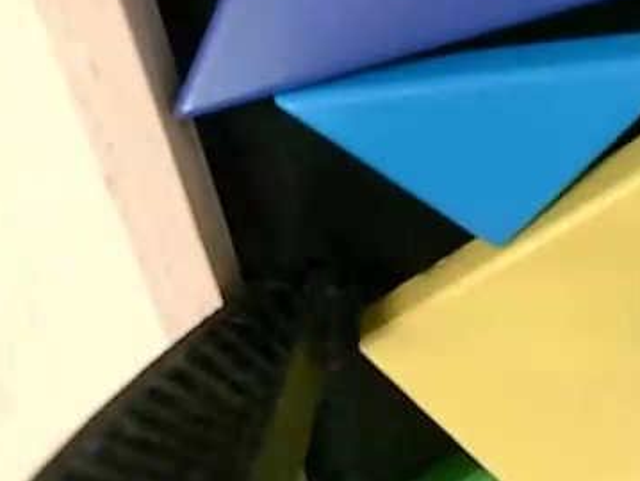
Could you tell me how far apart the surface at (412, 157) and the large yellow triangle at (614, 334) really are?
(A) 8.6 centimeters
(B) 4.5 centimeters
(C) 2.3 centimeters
(B) 4.5 centimeters
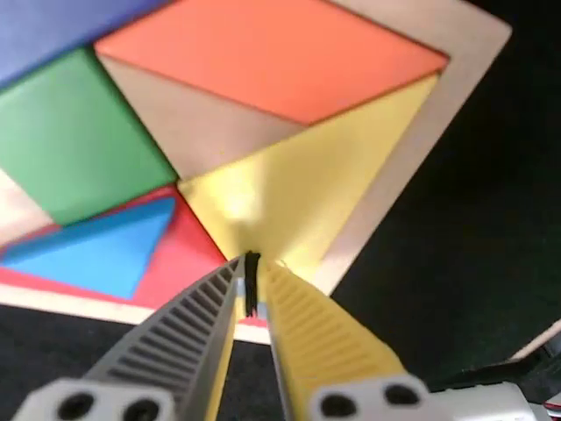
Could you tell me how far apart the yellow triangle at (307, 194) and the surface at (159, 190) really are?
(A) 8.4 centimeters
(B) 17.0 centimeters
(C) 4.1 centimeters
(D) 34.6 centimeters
(C) 4.1 centimeters
